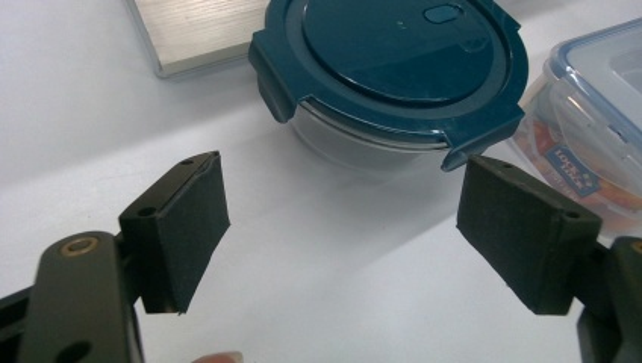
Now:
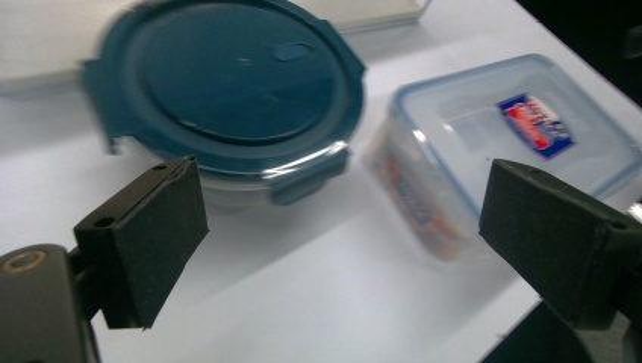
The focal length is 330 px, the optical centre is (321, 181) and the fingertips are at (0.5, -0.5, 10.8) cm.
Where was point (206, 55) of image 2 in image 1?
[362, 19]
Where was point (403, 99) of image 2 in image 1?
[568, 55]
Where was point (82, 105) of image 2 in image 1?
[237, 81]
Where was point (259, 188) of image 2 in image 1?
[436, 150]
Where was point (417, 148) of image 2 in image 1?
[589, 109]
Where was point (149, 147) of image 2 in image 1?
[327, 109]
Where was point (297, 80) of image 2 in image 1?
[454, 41]
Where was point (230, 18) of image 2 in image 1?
out of view
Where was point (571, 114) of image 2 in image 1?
out of view
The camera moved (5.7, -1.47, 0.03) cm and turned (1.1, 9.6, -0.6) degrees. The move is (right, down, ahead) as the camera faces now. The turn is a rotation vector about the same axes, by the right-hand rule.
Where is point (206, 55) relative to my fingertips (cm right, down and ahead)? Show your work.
Match in image 1: (362, 19)
Lens distortion: small
Without the rotation = (362, 19) rotated by (-1.1, -9.6, 0.6) degrees = (308, 28)
Disparity in x = 308 - 206 = 102 px
Pixels from centre = 308 - 321 = -13 px
Depth = (focal length · move right - pixels from centre · move ahead) / disparity = (330 · 5.7 - (-13) · 0.03) / 102 = (1881 - (-0.39)) / 102 = 1881.39 / 102 = 18.4 cm
Right of the camera = (x - centre x) · depth / focal length = (206 - 321) · 18.4 / 330 = -6.4 cm
Down from the camera = (y - centre y) · depth / focal length = (55 - 181) · 18.4 / 330 = -7.0 cm
Offset = (right, down, depth) - fingertips = (-6.4, -7.0, 18.4) - (0.5, -0.5, 10.8) = (-6.9, -6.5, 7.6) cm
Would closing now pinch that exact spot? no
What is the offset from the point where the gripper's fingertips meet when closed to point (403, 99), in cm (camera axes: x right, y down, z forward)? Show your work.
Match in image 1: (568, 55)
Lens distortion: small
Without the rotation = (568, 55) rotated by (-1.1, -9.6, 0.6) degrees = (491, 76)
Disparity in x = 491 - 403 = 88 px
Pixels from centre = 491 - 321 = 170 px
Depth = (focal length · move right - pixels from centre · move ahead) / disparity = (330 · 5.7 - 170 · 0.03) / 88 = (1881 - 5.1) / 88 = 1875.9 / 88 = 21.3 cm
Right of the camera = (x - centre x) · depth / focal length = (403 - 321) · 21.3 / 330 = 5.3 cm
Down from the camera = (y - centre y) · depth / focal length = (99 - 181) · 21.3 / 330 = -5.3 cm
Offset = (right, down, depth) - fingertips = (5.3, -5.3, 21.3) - (0.5, -0.5, 10.8) = (4.8, -4.8, 10.5) cm
Would closing now pinch that exact spot? no
